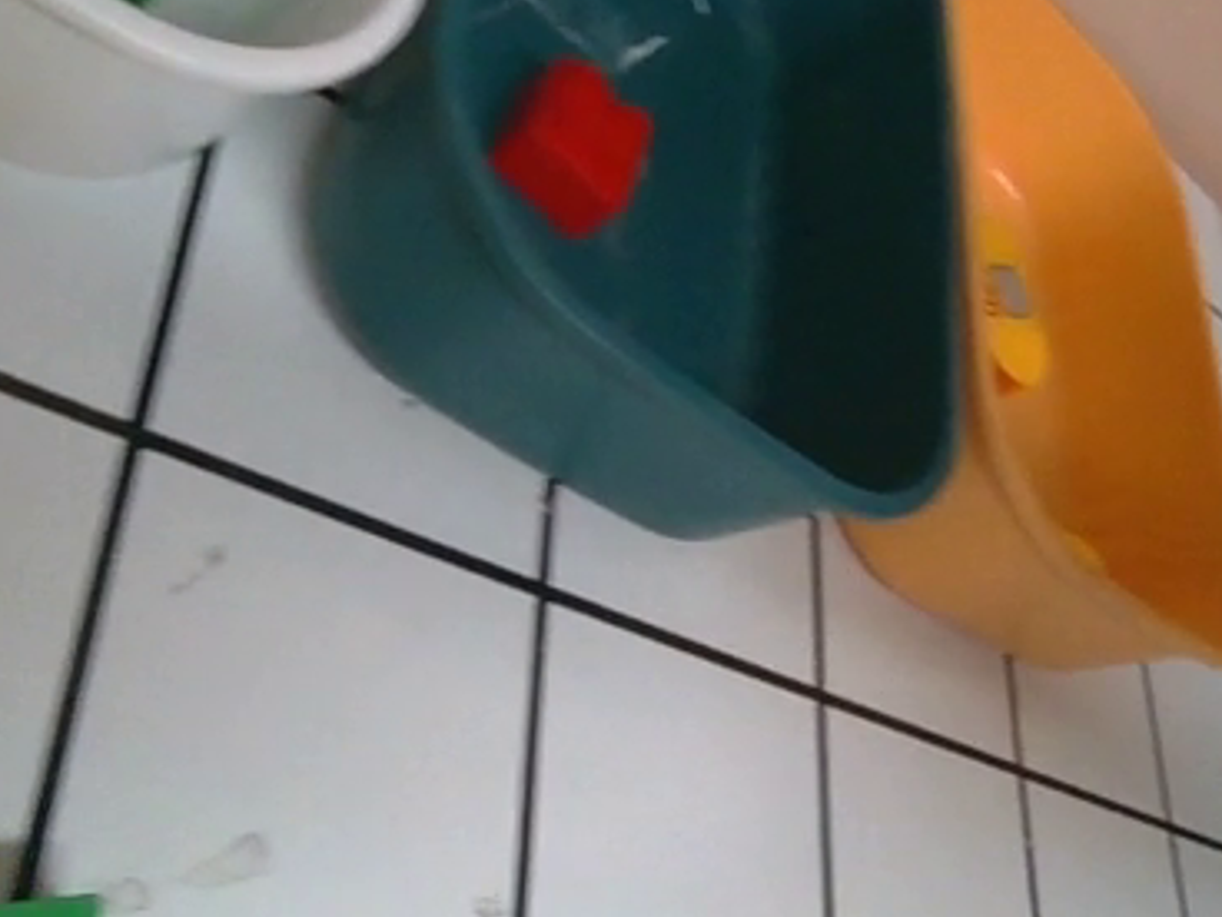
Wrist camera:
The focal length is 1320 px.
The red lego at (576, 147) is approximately 3.5 cm in width.
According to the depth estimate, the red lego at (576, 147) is 32.6 cm from the camera.
